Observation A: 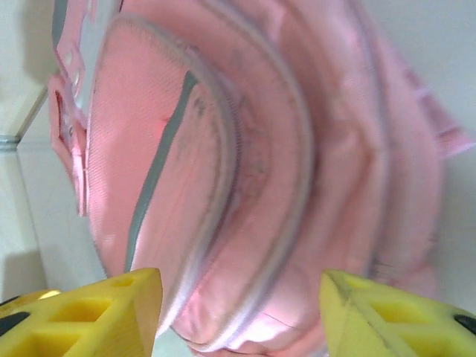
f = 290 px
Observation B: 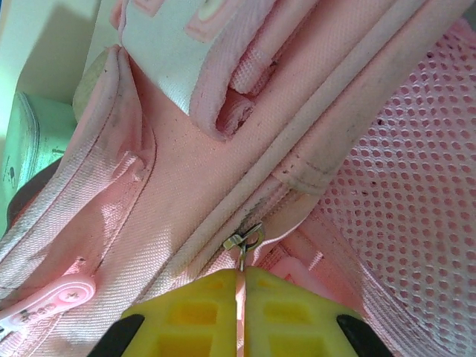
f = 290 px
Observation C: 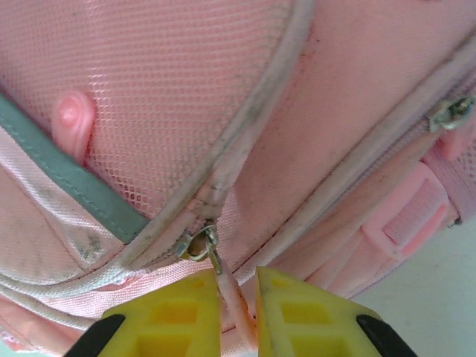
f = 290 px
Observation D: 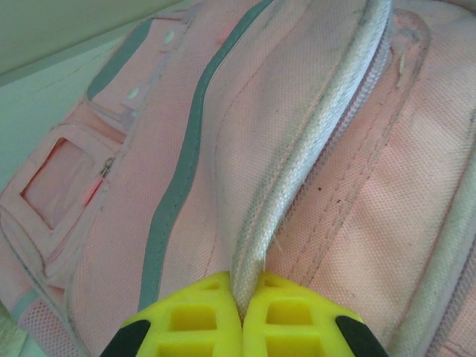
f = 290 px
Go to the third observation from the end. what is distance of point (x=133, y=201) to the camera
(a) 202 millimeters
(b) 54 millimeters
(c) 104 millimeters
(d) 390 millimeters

(c)

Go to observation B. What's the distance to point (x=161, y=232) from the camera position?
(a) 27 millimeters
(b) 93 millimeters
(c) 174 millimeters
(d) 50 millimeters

(b)

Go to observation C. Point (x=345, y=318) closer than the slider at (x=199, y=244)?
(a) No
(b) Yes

(b)

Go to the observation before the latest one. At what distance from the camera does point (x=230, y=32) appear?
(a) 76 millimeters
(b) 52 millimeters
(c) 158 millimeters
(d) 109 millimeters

(a)

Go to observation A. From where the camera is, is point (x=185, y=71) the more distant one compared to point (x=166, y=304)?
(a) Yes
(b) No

(b)

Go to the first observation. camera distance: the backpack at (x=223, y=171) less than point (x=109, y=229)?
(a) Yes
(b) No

(a)

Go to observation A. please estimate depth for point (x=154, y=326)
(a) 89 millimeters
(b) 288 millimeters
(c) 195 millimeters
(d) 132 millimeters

(a)

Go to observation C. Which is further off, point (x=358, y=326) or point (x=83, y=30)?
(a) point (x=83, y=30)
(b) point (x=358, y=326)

(a)

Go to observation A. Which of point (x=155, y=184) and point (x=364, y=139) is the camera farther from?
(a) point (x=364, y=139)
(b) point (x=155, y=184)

(b)

